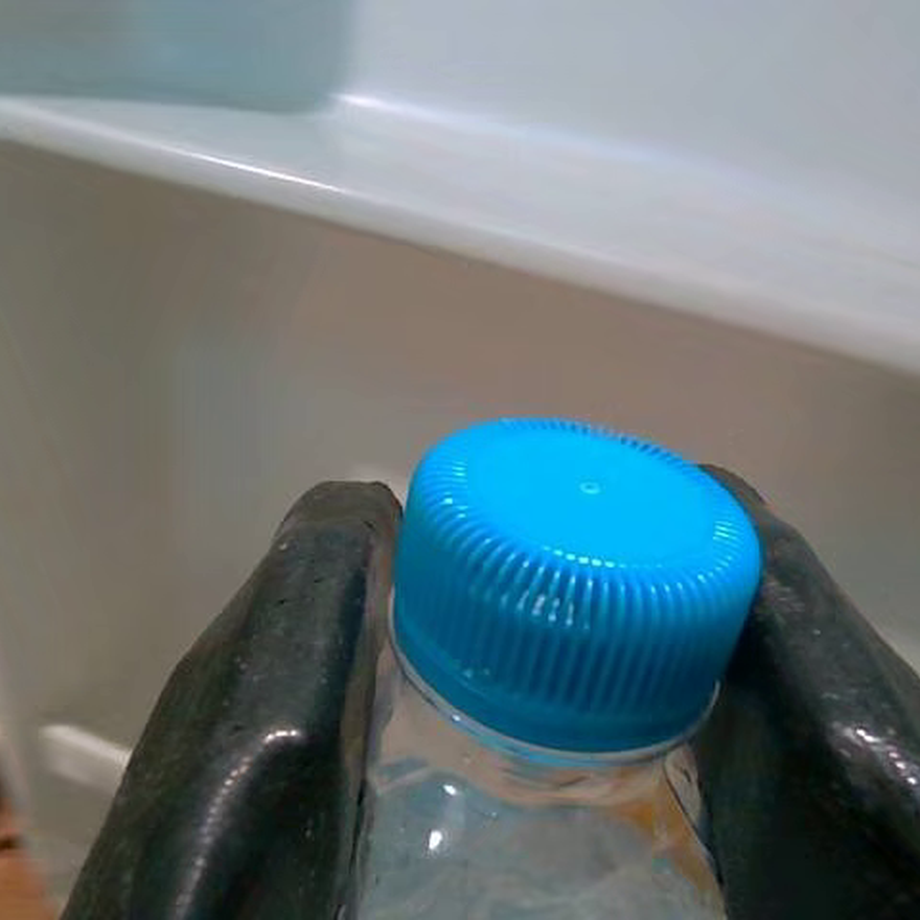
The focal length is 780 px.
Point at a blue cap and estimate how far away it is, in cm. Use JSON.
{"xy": [575, 566], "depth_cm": 6.0}
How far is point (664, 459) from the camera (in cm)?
7.8
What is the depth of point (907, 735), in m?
0.06
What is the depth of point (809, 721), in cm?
6.0
